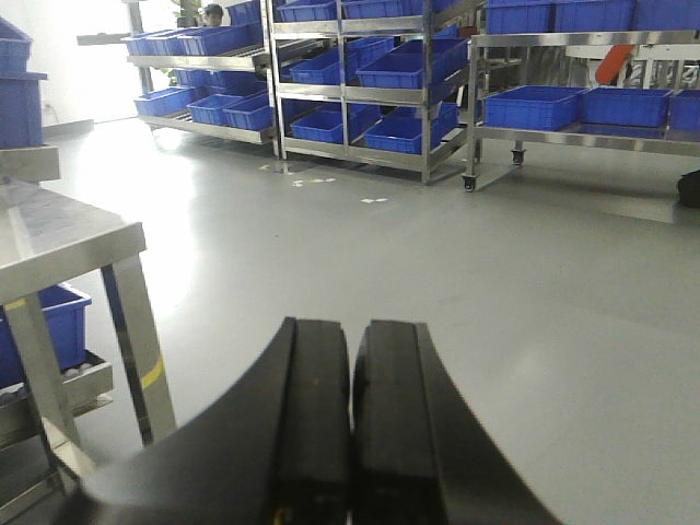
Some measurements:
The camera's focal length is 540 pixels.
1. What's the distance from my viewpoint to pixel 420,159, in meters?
3.213 meters
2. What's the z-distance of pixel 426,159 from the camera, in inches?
125.5 inches
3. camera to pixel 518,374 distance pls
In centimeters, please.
153.2 centimeters
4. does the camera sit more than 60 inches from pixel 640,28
yes
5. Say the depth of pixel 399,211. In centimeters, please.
283.0 centimeters
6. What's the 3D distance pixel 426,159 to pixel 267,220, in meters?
1.036 meters
